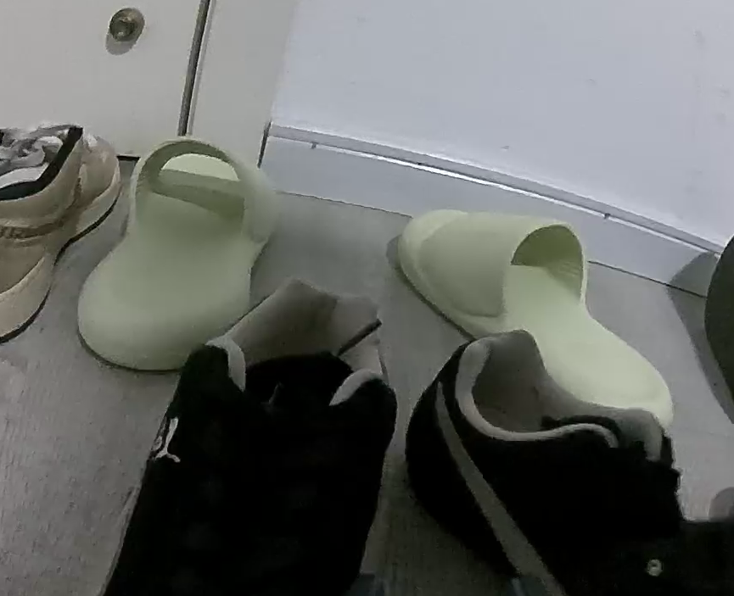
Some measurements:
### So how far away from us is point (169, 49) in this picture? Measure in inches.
I'd estimate 19.8 in.

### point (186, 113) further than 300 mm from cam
Yes.

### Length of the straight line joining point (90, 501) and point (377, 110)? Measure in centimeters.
~40.7 cm

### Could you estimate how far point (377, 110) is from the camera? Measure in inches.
Roughly 21.5 in from the viewpoint.

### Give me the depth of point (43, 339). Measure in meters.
Roughly 0.338 m.

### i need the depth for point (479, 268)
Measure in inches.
It's roughly 16.5 in from the lens.

